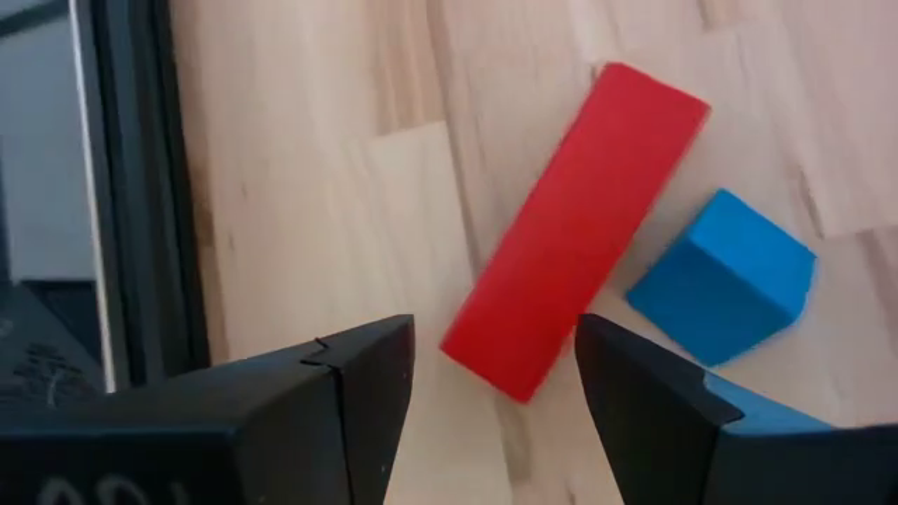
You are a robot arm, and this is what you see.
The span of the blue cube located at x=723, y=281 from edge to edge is 32 mm.
